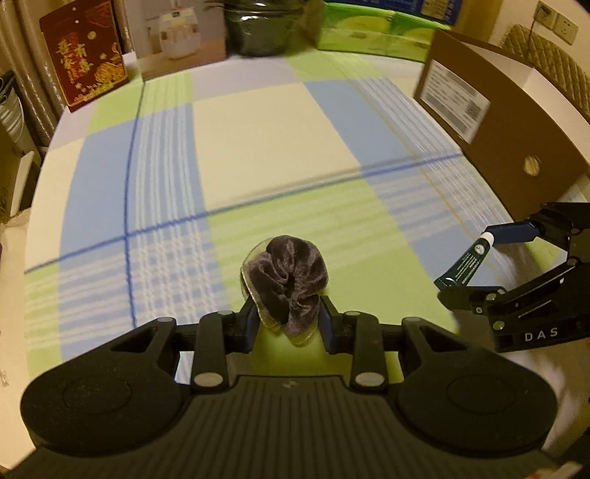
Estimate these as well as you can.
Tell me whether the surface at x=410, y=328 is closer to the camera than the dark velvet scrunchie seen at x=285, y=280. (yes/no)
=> yes
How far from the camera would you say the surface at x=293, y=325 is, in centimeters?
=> Looks like 13.6cm.
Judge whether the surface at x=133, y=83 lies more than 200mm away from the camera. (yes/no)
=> yes
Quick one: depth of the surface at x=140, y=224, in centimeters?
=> Approximately 20.5cm.
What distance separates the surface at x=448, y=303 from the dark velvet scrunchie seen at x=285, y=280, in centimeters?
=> I get 13.0cm.
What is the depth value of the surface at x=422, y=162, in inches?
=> The depth is 10.4in.
